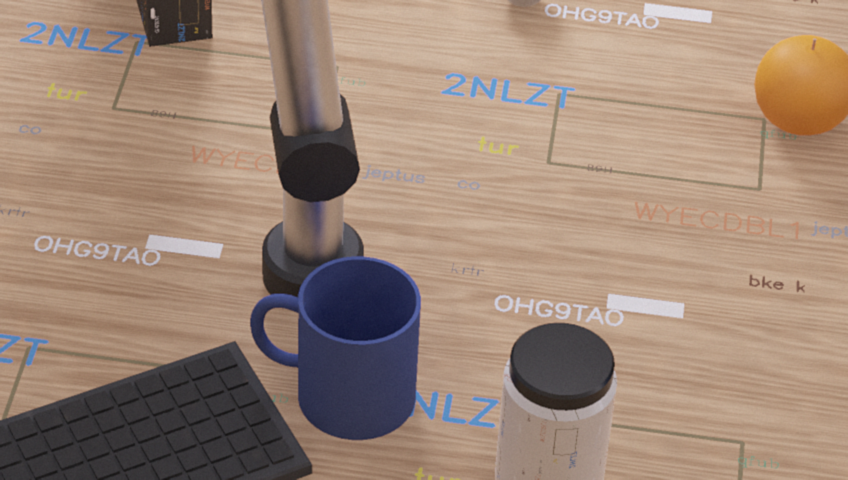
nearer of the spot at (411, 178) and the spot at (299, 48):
The spot at (299, 48)
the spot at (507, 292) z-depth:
6.1 feet
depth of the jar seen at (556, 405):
5.3 feet
